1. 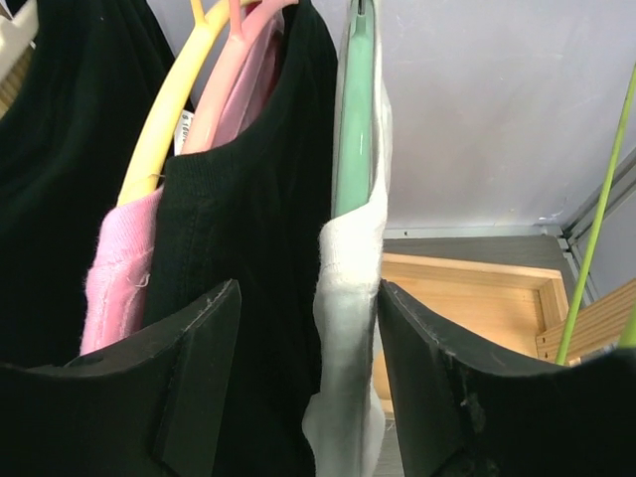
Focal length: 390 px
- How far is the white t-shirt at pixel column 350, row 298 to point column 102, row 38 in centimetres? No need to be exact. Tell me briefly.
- Best guess: 25 centimeters.
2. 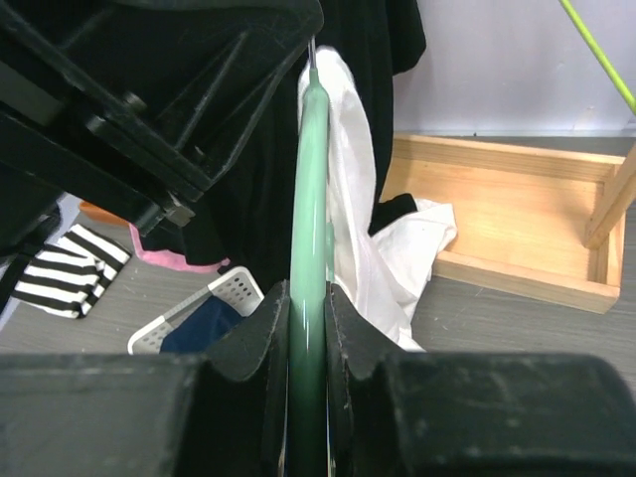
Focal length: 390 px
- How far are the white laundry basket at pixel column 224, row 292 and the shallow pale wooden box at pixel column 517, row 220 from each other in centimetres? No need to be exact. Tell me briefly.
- Close to 47 centimeters.
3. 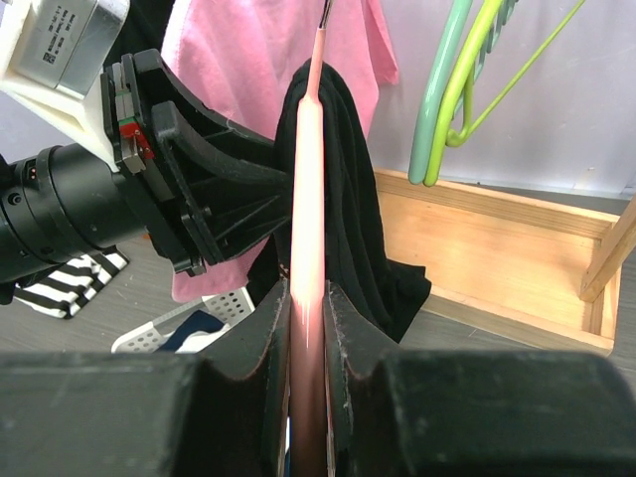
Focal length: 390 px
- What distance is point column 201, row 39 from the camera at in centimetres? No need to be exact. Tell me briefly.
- 32 centimeters, roughly.
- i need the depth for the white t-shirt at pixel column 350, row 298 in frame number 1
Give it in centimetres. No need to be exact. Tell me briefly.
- Depth: 13 centimeters.
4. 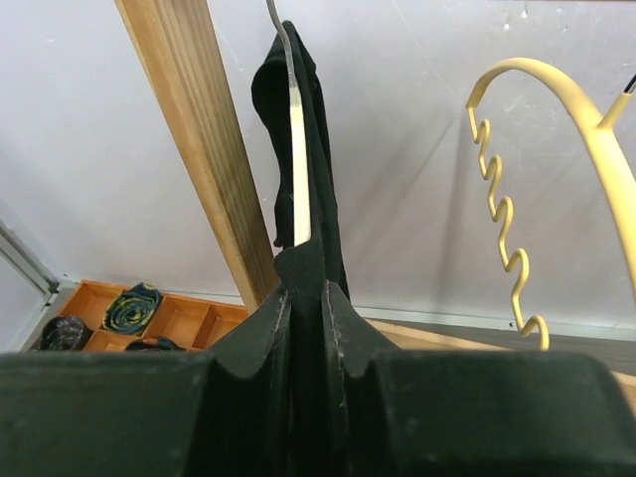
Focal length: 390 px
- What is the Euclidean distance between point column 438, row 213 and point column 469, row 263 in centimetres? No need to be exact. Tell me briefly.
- Roughly 12 centimeters.
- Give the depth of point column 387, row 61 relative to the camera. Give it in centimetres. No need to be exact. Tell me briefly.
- It's roughly 38 centimeters from the lens.
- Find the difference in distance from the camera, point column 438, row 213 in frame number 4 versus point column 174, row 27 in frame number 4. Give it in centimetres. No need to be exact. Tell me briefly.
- Approximately 35 centimeters.
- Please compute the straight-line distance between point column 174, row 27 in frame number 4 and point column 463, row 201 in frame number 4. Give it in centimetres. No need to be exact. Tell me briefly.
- 41 centimeters or so.
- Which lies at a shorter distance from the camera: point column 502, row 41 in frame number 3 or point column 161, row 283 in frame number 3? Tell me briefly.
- Should be point column 502, row 41 in frame number 3.
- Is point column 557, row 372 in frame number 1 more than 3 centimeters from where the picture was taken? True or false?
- True.
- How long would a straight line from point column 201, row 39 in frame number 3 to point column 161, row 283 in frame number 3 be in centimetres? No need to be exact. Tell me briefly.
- The distance is about 51 centimeters.
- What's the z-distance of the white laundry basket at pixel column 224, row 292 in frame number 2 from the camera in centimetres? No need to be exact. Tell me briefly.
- It's 60 centimeters away.
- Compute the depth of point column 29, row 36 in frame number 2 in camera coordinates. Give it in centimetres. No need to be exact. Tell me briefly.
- Point column 29, row 36 in frame number 2 sits about 8 centimeters away.
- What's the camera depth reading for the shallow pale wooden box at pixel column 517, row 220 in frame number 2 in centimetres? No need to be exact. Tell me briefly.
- Maybe 61 centimeters.
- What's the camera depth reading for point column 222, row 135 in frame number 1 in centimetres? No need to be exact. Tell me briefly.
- The camera is 16 centimeters from point column 222, row 135 in frame number 1.
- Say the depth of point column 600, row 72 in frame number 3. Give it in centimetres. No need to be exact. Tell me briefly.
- It's 57 centimeters away.
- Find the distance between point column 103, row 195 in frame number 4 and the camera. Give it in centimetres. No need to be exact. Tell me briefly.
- About 58 centimeters from the camera.
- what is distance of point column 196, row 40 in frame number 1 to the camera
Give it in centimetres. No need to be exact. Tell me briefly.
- 17 centimeters or so.
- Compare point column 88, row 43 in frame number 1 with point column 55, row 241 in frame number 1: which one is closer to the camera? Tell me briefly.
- The closer one is point column 55, row 241 in frame number 1.
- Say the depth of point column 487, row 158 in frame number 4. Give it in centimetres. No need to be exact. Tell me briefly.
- Estimated at 45 centimeters.
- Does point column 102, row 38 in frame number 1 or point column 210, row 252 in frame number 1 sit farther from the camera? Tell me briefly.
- Probably point column 102, row 38 in frame number 1.
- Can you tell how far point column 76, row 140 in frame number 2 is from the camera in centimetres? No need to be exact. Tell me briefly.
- 10 centimeters.
